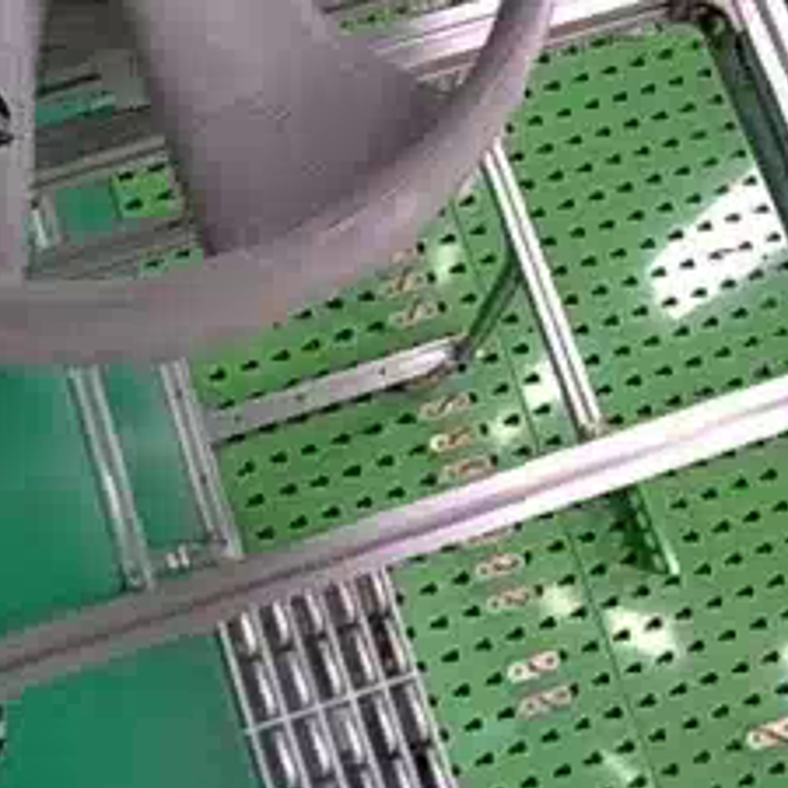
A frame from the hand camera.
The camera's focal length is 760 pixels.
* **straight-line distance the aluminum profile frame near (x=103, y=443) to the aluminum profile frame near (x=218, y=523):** 43 cm
